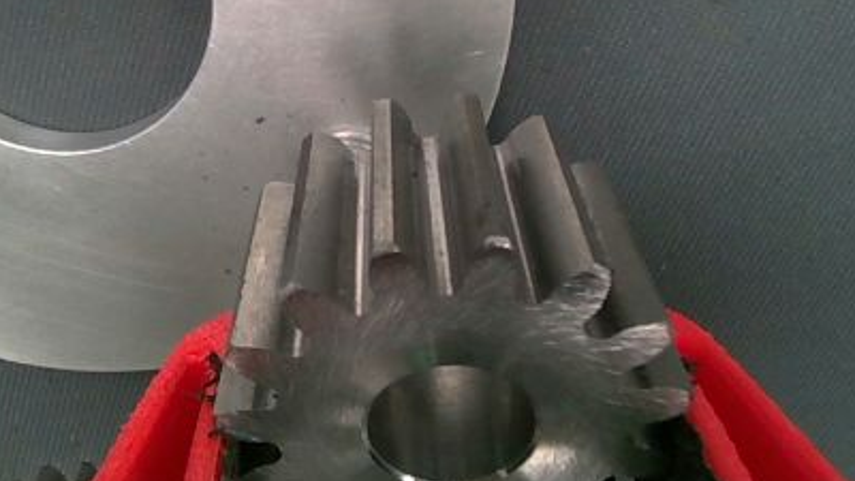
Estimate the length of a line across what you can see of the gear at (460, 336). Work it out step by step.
True size ≈ 4.1 cm
Opposite edges: (242, 289), (684, 386)
Apparent size = √((684 - 242)² + (386 - 289)²) = 453 px
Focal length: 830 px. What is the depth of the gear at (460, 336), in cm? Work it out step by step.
Depth = focal length · true size / apparent size = 830 · 4.1 / 453 = 7.5 cm
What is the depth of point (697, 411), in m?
0.07
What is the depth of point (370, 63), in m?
0.12
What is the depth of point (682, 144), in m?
0.13
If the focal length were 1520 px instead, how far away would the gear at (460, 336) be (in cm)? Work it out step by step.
Depth = focal length · true size / apparent size = 1520 · 4.1 / 453 = 13.8 cm
